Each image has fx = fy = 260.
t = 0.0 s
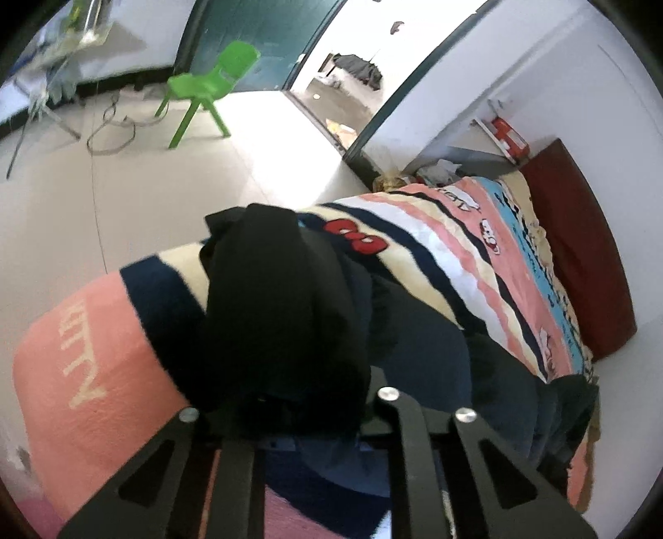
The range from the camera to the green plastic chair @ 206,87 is 71.1 cm.
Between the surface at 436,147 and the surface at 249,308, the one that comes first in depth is the surface at 249,308.
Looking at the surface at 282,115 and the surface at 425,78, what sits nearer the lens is the surface at 425,78.
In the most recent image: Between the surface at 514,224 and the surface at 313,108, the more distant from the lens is the surface at 313,108.
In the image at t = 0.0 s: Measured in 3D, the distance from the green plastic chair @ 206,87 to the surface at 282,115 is 59.6 cm.
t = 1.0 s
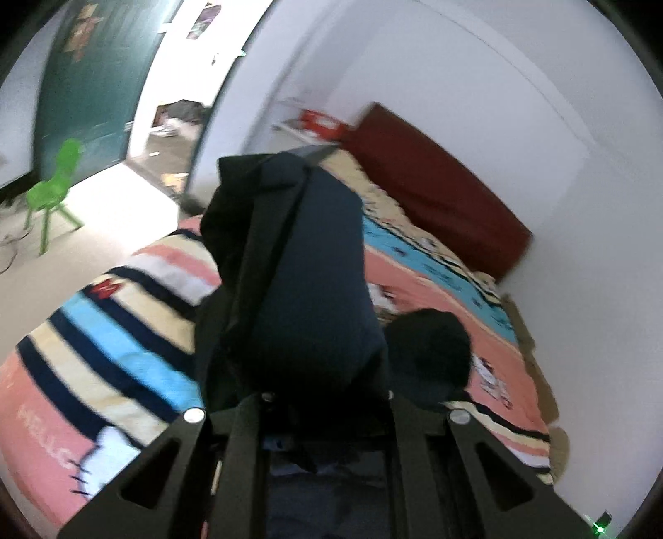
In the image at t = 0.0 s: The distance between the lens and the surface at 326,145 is 129.0 cm.
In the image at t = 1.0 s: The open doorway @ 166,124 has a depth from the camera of 180.2 cm.
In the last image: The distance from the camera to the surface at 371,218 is 125.5 cm.
